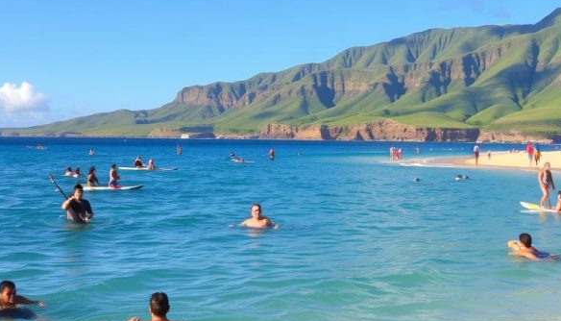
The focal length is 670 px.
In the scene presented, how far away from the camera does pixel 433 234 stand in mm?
20816

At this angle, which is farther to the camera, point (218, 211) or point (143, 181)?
point (143, 181)

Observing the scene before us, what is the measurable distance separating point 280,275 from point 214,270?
66.1 inches

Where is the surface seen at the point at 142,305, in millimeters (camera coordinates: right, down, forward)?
(-2466, 2617, 12290)

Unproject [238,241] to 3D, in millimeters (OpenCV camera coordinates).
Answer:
(-1211, 2405, 19838)

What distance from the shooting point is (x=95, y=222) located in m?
25.1

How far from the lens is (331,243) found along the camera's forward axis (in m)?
19.3

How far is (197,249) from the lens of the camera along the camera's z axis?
18.7 meters

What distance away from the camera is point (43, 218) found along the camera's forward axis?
87.7ft

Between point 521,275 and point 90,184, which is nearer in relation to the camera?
point 521,275

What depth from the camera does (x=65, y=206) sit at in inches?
919

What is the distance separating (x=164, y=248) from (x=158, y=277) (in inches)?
169

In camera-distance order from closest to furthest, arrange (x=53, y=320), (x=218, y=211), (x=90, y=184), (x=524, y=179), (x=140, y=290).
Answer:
(x=53, y=320), (x=140, y=290), (x=218, y=211), (x=90, y=184), (x=524, y=179)

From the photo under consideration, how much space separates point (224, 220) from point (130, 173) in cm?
3763

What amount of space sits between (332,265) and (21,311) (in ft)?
22.5

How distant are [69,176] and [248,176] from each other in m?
14.4

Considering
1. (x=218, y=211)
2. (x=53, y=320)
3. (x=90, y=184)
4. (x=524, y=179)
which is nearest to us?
(x=53, y=320)

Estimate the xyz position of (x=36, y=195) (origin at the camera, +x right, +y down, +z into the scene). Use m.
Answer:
(-13.42, 1.98, 38.60)

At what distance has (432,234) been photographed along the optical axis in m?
20.8

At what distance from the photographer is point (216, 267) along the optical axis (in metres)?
15.7

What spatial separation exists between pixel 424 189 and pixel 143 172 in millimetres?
30979

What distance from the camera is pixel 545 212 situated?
84.2 feet
